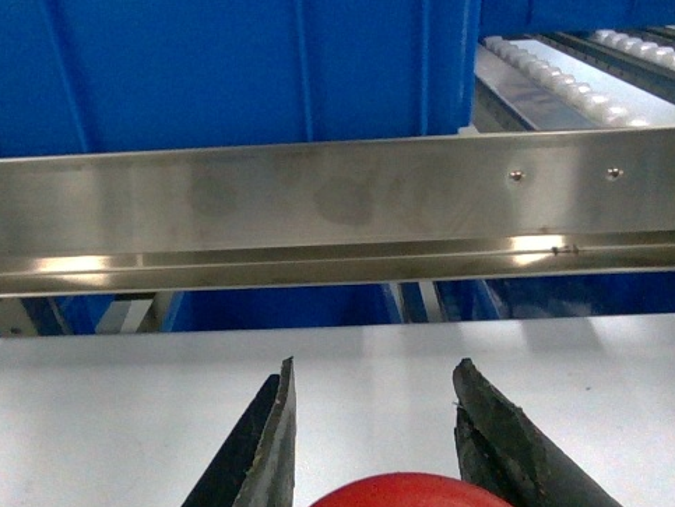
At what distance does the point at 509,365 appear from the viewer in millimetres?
418

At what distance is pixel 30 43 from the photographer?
0.303 meters

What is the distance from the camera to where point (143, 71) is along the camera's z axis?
0.309 m

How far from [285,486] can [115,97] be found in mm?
287

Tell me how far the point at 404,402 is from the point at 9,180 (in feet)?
0.975

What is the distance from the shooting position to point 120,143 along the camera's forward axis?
33.0cm

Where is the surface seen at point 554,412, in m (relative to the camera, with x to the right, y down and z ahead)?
(0.147, 0.109, 0.385)

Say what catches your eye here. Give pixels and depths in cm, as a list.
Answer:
- big blue crate (200,27): 29.7 cm
- white table (74,440): 38.0 cm

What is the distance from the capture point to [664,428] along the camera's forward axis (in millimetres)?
373

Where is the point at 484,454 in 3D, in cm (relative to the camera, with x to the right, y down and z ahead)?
(2.1, 2.9, 8.2)

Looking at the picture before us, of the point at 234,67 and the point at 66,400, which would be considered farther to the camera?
the point at 66,400

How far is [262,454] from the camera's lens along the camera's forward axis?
73 millimetres

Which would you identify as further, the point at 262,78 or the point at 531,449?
the point at 262,78

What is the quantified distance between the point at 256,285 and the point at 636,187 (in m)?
0.242

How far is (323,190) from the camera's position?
0.340 m

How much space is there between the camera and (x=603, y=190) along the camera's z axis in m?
0.345

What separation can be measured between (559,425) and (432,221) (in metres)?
0.164
